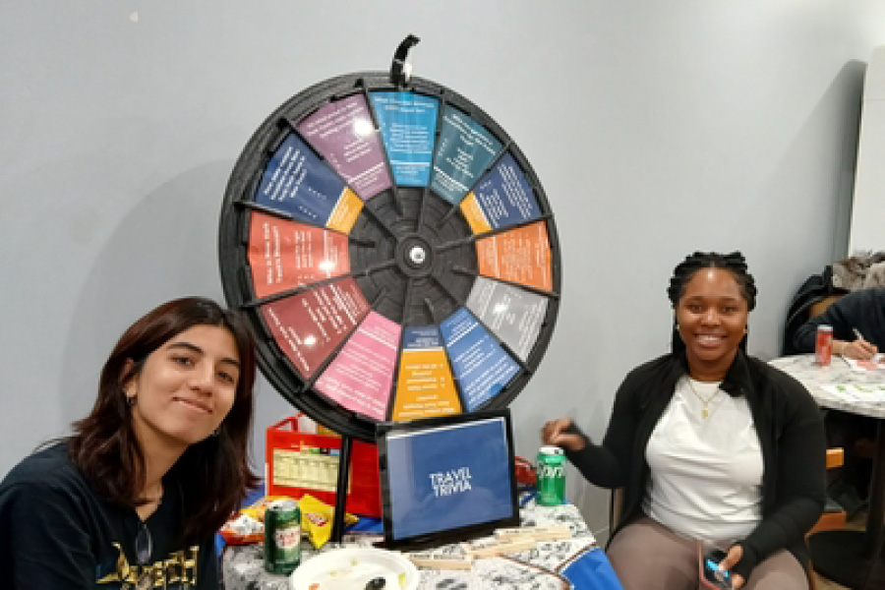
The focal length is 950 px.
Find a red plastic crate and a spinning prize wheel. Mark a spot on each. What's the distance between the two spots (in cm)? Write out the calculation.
Red plastic crate: at (320, 467), depth: about 181.2 cm
Spinning prize wheel: at (390, 253), depth: about 176.9 cm
Difference in the image plane: about 42.9 cm
Depth difference = 181.2 - 176.9 = 4.3 cm
Distance = sqrt(difference in the image plane^2 + depth difference^2) = sqrt(42.9^2 + 4.3^2) = 43.1 cm
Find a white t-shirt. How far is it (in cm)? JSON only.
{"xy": [706, 466], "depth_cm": 201.8}
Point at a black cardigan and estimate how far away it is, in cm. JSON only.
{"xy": [776, 440], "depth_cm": 200.2}
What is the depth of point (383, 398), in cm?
174.8
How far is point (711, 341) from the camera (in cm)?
202.0
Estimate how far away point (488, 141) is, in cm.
189.7
